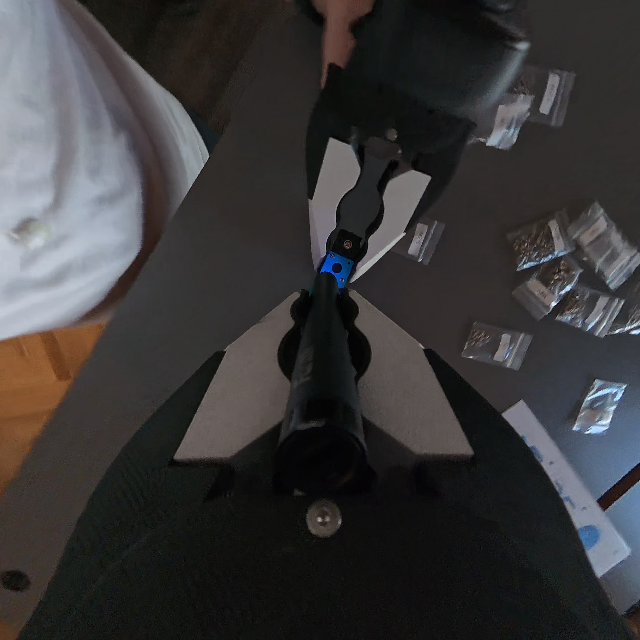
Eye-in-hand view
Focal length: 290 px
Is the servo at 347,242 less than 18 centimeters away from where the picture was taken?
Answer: no
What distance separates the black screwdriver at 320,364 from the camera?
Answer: 7.2 centimeters, roughly.
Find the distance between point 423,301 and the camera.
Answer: Point 423,301 sits about 28.9 centimeters away.
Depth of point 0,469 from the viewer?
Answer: Looks like 155.5 centimeters.
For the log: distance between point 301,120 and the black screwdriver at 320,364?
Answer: Just about 25.8 centimeters.
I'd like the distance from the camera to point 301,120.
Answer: The camera is 25.1 centimeters from point 301,120.
